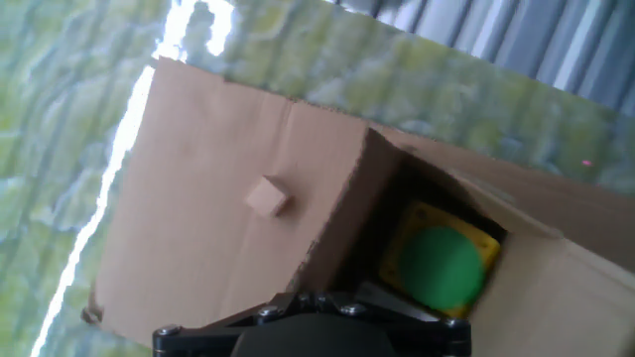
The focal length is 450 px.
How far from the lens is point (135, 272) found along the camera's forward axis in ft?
1.493

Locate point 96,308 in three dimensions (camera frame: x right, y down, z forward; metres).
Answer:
(-0.231, 0.139, 0.464)

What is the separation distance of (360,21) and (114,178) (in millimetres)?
295

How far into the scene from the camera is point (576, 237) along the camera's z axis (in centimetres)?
39.2

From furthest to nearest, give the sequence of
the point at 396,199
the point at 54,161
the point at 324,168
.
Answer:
the point at 54,161, the point at 324,168, the point at 396,199

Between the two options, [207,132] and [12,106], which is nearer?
[207,132]

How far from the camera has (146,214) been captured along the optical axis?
451mm

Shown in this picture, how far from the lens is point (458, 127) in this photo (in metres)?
0.413

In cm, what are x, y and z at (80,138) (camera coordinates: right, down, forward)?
(-25.1, -3.8, 47.1)

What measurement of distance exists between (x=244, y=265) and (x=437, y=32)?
287 mm

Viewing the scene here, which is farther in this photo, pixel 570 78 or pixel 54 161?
pixel 54 161

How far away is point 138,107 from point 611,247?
461 millimetres

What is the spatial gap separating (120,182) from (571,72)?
445 mm

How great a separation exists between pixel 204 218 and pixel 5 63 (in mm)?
283

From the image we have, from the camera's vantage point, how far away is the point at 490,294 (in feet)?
1.018

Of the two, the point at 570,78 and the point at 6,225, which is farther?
the point at 6,225

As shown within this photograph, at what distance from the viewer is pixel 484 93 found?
0.410 m

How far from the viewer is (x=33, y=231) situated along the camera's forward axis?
1.587 feet

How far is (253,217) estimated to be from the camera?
0.434m

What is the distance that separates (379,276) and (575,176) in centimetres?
20.4

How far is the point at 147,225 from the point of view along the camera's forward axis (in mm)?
451

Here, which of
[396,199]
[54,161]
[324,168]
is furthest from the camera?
[54,161]

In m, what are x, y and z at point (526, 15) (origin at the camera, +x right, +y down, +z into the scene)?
(0.186, -0.144, 0.407)
